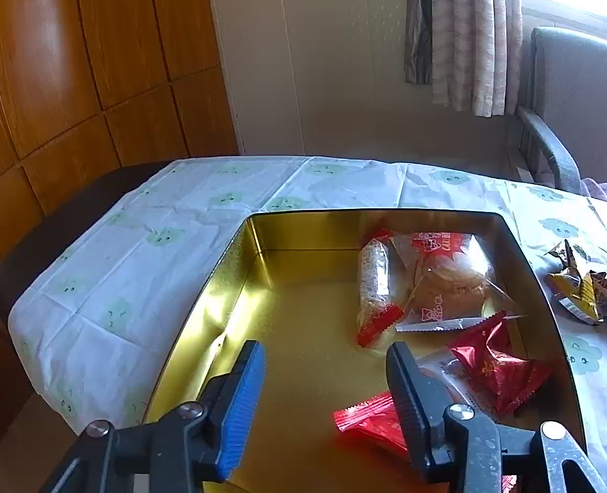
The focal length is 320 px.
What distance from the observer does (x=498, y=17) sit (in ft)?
2.342

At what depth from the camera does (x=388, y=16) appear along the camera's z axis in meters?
1.057

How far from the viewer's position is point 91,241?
19.44 inches

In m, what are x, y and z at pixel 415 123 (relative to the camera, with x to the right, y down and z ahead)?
(0.487, -0.550, 1.299)

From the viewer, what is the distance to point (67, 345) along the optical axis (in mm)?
301

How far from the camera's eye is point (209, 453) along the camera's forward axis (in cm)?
6.4

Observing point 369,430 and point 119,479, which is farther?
point 369,430

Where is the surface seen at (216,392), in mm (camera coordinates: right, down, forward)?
(-26, 42, 86)

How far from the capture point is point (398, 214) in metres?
0.320

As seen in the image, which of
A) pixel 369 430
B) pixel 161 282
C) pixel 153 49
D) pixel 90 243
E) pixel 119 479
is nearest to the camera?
pixel 119 479

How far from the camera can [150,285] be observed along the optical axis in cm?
36.9

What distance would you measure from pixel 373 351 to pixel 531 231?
278 mm

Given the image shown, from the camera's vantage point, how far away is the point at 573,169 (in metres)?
0.528

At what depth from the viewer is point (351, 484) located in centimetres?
16.9

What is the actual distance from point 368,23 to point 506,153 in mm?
799

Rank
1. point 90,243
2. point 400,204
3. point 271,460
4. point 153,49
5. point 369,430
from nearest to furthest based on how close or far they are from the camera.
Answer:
point 369,430, point 271,460, point 400,204, point 90,243, point 153,49

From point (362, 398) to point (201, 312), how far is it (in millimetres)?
148

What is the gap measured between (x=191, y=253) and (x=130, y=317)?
0.389ft

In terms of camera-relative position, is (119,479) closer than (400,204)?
Yes

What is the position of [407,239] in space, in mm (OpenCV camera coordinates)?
(99, -8, 299)

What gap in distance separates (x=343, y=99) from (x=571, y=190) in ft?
3.639

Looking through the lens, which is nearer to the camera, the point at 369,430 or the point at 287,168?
the point at 369,430

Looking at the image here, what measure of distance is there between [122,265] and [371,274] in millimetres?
350
